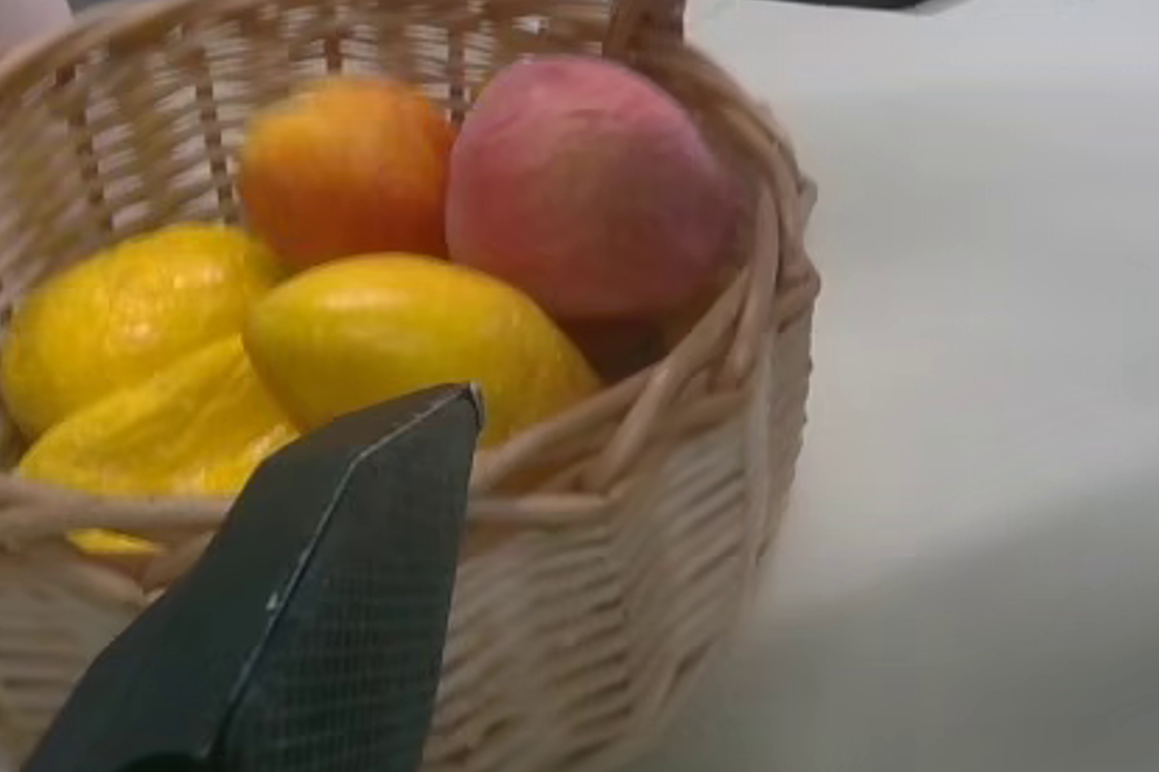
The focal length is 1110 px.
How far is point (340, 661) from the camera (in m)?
0.068
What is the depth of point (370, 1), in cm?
28.6
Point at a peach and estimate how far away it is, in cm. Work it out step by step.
Location: (597, 199)
Edges: (465, 120), (720, 265)
Apparent size = √((720 - 465)² + (265 - 120)²) = 293 px
Physical size ≈ 6.2 cm
Depth = focal length · physical size / apparent size = 1110 · 6.2 / 293 = 23.5 cm
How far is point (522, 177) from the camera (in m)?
0.219
